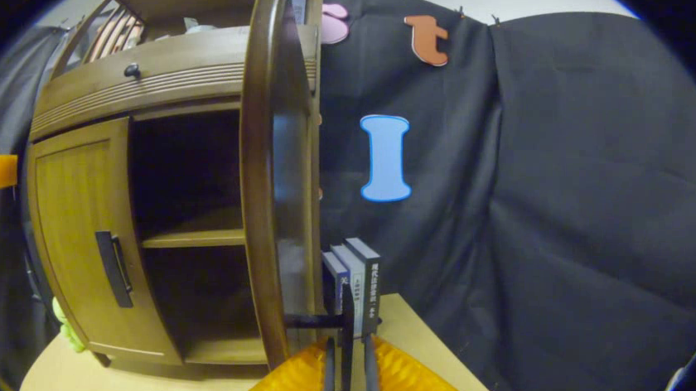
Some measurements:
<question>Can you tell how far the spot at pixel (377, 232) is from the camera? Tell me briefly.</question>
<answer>73.0 centimetres from the camera.</answer>
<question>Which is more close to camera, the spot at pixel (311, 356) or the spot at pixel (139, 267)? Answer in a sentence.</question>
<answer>The spot at pixel (311, 356) is in front.</answer>
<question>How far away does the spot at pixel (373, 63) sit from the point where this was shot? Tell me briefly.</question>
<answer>About 66.5 centimetres from the camera.</answer>
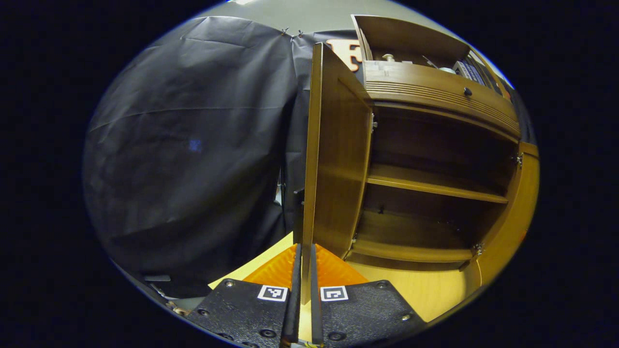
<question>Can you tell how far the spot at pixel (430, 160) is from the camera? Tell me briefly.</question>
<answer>51.2 centimetres from the camera.</answer>
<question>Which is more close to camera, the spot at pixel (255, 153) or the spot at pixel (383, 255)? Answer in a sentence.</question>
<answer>The spot at pixel (383, 255) is in front.</answer>
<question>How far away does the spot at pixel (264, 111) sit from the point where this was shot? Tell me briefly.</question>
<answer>About 52.5 centimetres from the camera.</answer>
